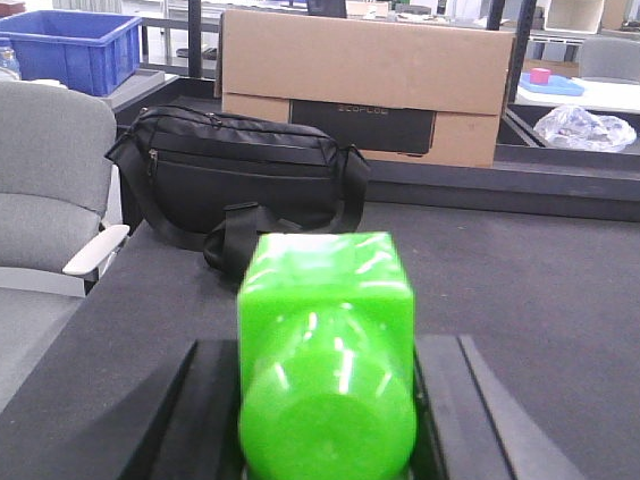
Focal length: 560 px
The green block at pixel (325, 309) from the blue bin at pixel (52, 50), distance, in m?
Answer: 1.461 m
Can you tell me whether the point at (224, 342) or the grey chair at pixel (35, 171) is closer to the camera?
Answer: The point at (224, 342)
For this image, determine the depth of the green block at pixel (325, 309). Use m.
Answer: 0.089 m
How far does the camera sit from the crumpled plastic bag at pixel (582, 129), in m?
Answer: 1.551 m
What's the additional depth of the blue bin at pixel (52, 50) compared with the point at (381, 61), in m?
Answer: 0.464 m
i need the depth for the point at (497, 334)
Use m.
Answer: 0.630 m
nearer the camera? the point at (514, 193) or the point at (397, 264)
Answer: The point at (397, 264)
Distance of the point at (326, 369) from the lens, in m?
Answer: 0.081 m
